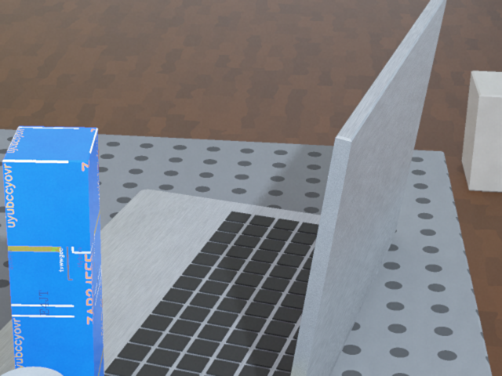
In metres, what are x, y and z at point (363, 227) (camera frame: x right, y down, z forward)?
(0.066, 0.023, 0.693)

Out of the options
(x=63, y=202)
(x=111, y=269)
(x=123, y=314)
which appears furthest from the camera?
(x=111, y=269)

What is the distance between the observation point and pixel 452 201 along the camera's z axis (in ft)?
3.21

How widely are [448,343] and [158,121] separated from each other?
2.77 meters

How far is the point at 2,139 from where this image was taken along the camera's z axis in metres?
1.08

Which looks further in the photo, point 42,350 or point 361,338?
point 361,338

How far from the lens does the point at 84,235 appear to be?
22.29 inches

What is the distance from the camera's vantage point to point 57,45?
4178mm

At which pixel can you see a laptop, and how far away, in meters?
[256, 259], 0.843 meters

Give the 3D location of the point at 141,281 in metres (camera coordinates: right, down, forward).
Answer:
(-0.075, 0.064, 0.810)

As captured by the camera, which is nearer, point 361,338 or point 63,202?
point 63,202

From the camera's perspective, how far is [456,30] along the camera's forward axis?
176.56 inches

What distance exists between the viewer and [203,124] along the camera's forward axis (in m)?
3.48

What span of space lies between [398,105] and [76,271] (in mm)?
233

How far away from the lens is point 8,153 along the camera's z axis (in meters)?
0.56

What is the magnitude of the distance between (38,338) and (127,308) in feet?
0.62

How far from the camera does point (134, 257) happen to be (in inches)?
33.20

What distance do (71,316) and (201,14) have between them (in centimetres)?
408.8
